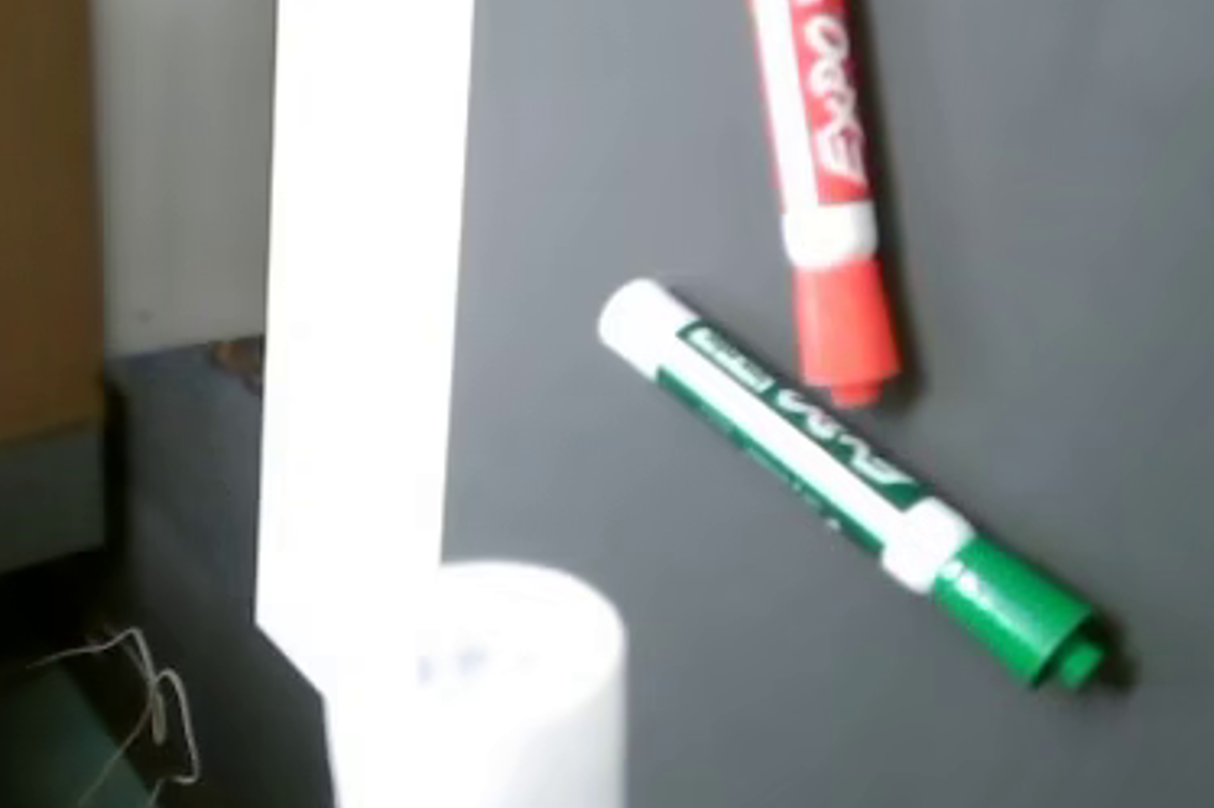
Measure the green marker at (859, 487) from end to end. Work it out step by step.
True span ≈ 12.6 cm
Edge pixels: (618, 296), (1091, 671)
Span in pixels = sqrt((1091 - 618)^2 + (671 - 296)^2) = 604 px
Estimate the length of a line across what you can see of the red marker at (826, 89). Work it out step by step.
True span ≈ 1.8 cm
Edge pixels: (767, 99), (860, 85)
Span in pixels = sqrt((860 - 767)^2 + (99 - 85)^2) = 94 px
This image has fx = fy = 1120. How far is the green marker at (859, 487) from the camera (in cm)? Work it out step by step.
Distance = focal length * true span / span in pixels = 1120 * 12.6 / 604 = 23.4 cm
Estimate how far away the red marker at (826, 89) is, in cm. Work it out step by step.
Distance = focal length * true span / span in pixels = 1120 * 1.8 / 94 = 21.4 cm
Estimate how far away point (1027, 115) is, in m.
0.209
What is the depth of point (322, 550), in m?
0.458
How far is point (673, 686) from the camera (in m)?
0.305
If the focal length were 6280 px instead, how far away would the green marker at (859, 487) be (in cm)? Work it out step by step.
Distance = focal length * true span / span in pixels = 6280 * 12.6 / 604 = 131.0 cm
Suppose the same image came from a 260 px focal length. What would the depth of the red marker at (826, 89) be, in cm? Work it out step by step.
Distance = focal length * true span / span in pixels = 260 * 1.8 / 94 = 5.0 cm
